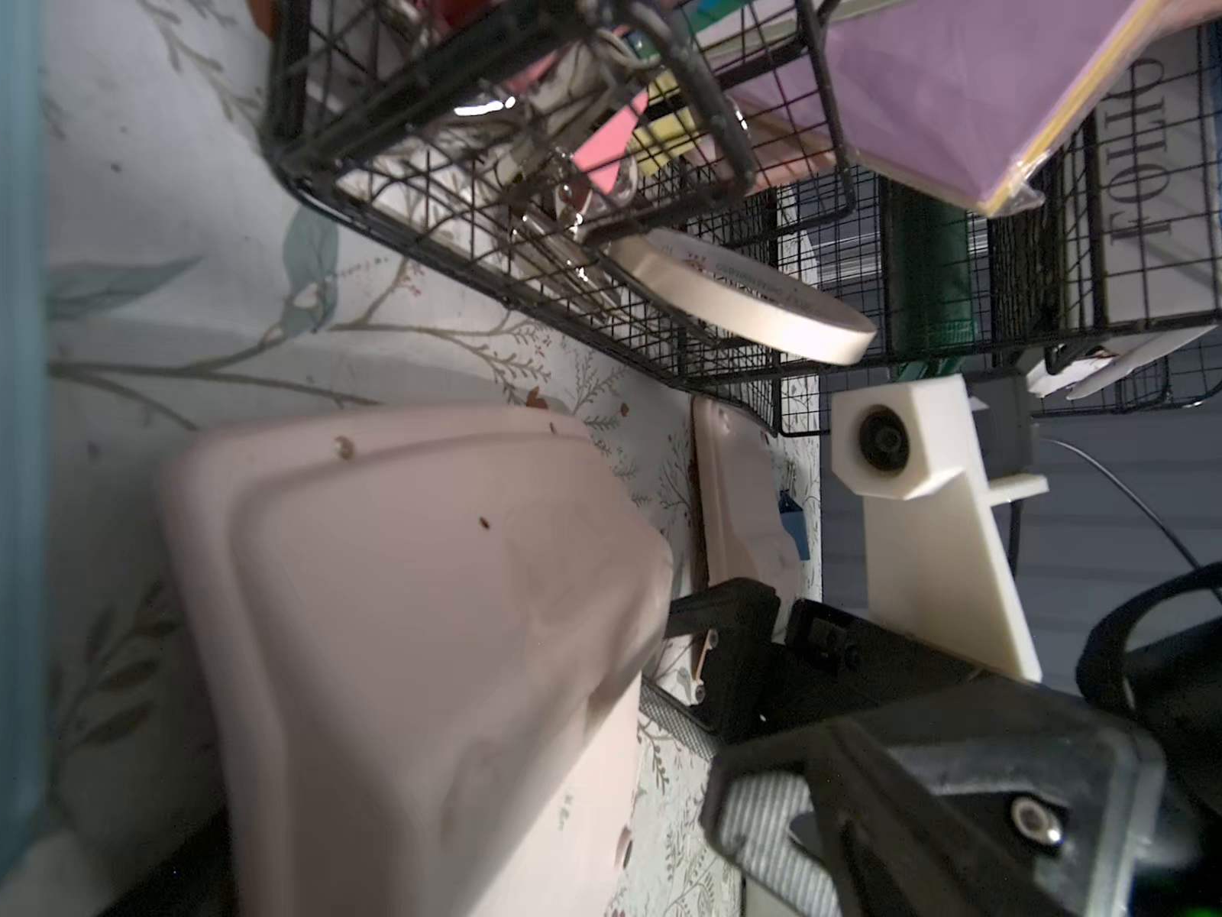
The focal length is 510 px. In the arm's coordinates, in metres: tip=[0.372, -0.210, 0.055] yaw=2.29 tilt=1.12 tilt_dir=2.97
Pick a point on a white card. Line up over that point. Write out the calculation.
White card: pixel (1175, 238)
Going straight down, the gripper lands at: (425, 710)
Offset right in the picture ≈ 0.177 m
Offset up in the picture ≈ 0.136 m
Picture right, in the arm's axes = (cos(yaw), sin(yaw)) = (cos(2.29), sin(2.29)) = (-0.659, 0.752)
Picture up, in the arm's axes = (-sin(yaw), cos(yaw)) = (-0.752, -0.659)
Move = offset right × picture right + offset up × picture up = 0.177 × (-0.659, 0.752) + 0.136 × (-0.752, -0.659) = (-0.219, 0.043) m
Target = tip + move = (0.372, -0.210) + (-0.219, 0.043) = (0.153, -0.167) m
Distance to move = √((-0.219)² + 0.043²) = 0.223 m
Already lined up (within 0.02 m)? 0.223 ≥ 0.02, so no
